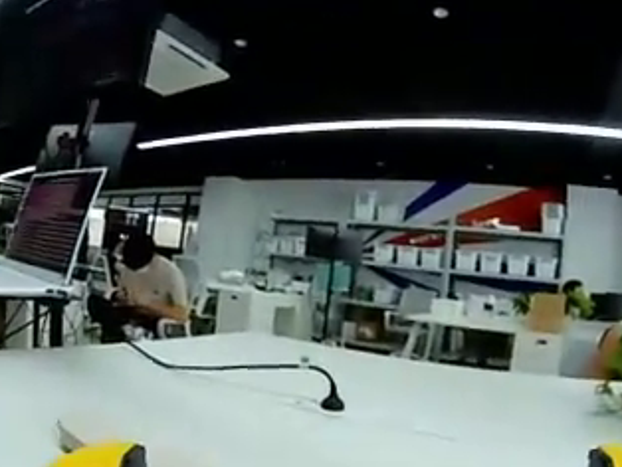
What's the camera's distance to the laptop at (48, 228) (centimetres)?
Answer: Depth: 78.2 centimetres.
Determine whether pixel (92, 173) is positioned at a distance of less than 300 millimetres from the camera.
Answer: Nope
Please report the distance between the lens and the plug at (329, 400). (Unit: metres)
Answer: I'd estimate 0.596 metres.
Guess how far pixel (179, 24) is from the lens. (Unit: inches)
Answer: Estimated at 107.6 inches.
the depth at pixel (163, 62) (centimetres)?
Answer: Pixel (163, 62) sits about 305.0 centimetres away.
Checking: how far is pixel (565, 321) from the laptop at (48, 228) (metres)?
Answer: Straight line: 2.874 metres.
